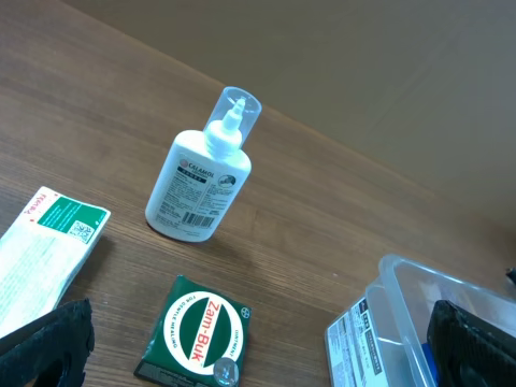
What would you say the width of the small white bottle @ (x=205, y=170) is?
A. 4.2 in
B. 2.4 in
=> B
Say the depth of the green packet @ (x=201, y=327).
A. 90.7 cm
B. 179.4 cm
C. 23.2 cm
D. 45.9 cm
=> C
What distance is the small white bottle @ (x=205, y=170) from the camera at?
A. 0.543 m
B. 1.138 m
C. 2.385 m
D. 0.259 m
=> D
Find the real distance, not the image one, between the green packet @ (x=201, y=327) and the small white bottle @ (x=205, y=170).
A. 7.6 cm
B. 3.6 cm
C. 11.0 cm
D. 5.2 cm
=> C
